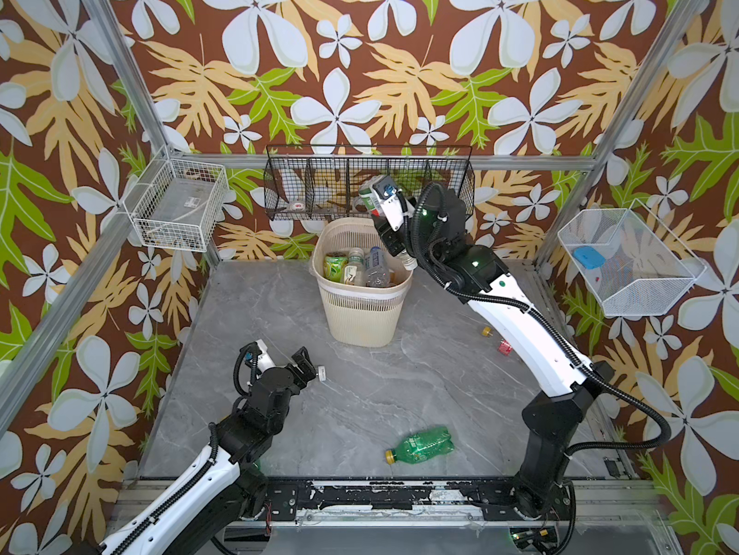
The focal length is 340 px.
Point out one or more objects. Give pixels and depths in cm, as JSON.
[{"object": "white wire basket", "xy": [177, 203], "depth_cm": 87.0}, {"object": "blue object in basket", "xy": [587, 256], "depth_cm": 87.4}, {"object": "white mesh basket", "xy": [630, 264], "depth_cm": 83.4}]
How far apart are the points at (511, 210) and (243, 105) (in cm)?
84.1
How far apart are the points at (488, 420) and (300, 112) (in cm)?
92.2
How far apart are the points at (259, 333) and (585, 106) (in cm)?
107.2
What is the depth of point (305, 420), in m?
0.879
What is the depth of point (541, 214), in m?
1.100
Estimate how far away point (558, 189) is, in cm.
103.3
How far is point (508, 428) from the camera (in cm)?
86.9
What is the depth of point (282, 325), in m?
1.069
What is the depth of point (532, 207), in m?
1.086
